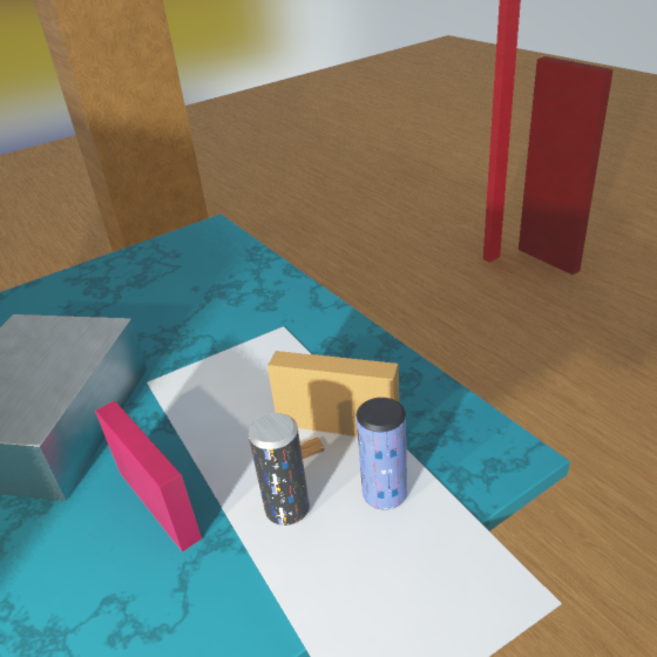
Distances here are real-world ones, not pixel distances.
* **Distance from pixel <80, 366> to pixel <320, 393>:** 32.6 centimetres
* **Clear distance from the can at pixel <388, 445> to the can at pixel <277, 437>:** 6.3 centimetres
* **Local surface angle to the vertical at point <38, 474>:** 0 deg
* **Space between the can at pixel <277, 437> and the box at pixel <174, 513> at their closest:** 7.7 centimetres
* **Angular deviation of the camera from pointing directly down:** 54 deg
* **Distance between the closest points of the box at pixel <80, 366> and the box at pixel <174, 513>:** 4.9 centimetres
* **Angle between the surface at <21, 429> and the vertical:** 90 deg
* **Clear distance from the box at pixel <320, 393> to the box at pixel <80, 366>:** 23.5 centimetres
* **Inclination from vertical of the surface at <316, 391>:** 0 deg
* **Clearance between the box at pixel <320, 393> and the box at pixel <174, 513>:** 17.2 centimetres
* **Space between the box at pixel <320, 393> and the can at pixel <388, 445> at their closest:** 5.9 centimetres
